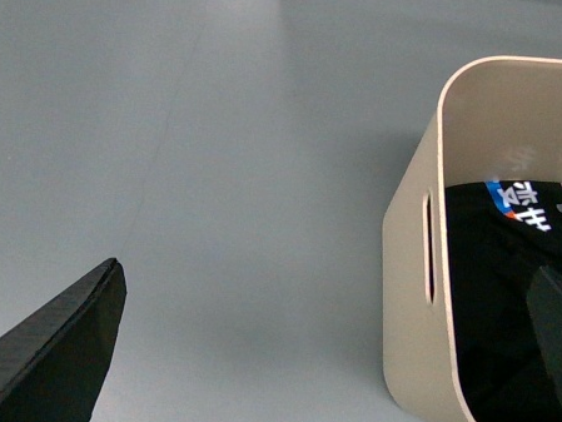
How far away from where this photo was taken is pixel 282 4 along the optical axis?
0.689m

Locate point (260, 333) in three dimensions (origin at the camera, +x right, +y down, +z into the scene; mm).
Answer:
(-21, 128, 528)

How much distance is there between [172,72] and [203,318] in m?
0.317

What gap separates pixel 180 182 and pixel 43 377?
1.705 feet

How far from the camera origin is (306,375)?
516 mm

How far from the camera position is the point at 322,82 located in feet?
2.100

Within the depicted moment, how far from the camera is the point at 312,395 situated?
1.671ft

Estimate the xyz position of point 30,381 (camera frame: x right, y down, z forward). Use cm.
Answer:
(-3.5, 2.4, 7.0)

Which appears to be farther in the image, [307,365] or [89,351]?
[307,365]

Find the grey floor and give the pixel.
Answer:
[127,68]

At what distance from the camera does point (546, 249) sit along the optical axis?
49.0cm

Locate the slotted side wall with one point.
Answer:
[416,256]

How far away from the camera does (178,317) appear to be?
0.531m

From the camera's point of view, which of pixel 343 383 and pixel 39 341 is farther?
pixel 343 383

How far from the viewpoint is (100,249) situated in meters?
0.549

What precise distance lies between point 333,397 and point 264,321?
10.2cm

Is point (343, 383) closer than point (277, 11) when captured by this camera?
Yes

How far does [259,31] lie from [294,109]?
132 mm

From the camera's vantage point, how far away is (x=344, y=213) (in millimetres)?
574
